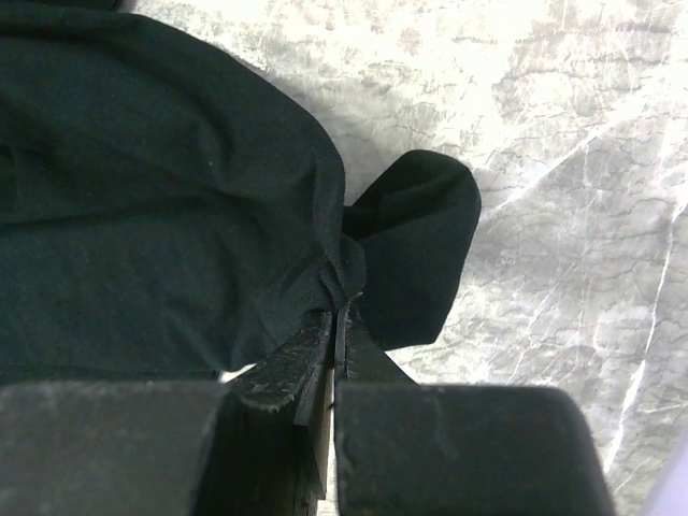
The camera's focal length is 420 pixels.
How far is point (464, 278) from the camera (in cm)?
22.3
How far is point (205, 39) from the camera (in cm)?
19.5
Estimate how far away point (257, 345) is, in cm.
23.1
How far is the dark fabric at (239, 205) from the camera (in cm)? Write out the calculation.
Physical size: about 15.7 cm
Edge pixels: (239, 63), (239, 367)
Size in pixels = 367 - 63 = 304 px
Depth = focal length * physical size / size in pixels = 420 * 15.7 / 304 = 21.7 cm
